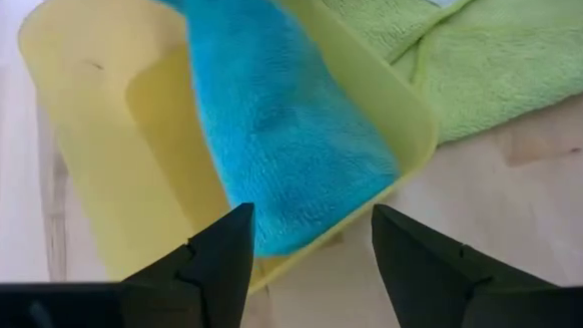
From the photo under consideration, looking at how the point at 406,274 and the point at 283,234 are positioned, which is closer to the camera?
the point at 406,274

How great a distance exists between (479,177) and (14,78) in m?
0.34

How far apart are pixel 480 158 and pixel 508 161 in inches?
0.50

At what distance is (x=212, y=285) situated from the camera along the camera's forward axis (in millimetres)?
64

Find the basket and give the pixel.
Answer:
(92, 107)

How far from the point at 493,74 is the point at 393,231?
123 millimetres

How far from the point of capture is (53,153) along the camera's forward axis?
0.737ft

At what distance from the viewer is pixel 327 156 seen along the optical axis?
0.447 feet

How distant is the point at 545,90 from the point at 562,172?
4.2cm

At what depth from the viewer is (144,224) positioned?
0.19 m

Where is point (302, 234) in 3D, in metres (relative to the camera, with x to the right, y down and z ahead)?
(0.004, 0.028, 0.128)

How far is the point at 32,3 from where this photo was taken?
277 mm

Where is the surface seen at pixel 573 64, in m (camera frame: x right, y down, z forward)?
(0.145, -0.051, 0.168)

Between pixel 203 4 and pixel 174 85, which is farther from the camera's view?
pixel 174 85

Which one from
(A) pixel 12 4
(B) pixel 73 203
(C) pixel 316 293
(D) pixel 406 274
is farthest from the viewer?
(A) pixel 12 4

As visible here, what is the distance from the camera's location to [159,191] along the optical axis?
7.70 inches

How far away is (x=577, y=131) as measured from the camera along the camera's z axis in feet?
0.53

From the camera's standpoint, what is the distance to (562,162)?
0.520ft
